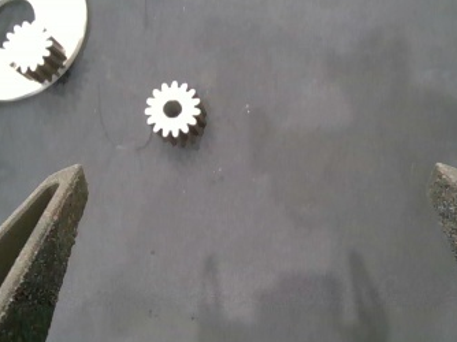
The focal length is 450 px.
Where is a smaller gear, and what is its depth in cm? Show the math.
Position in the image: (175, 111)
Endpoints: (160, 89), (192, 140)
Apparent size = sqrt((192 - 160)^2 + (140 - 89)^2) = 60 px
True size: about 4.4 cm
Distance from the camera = focal length * true size / apparent size = 450 * 4.4 / 60 = 33.0 cm
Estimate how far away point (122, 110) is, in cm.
35.9
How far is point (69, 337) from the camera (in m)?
0.341
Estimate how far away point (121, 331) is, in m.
0.335
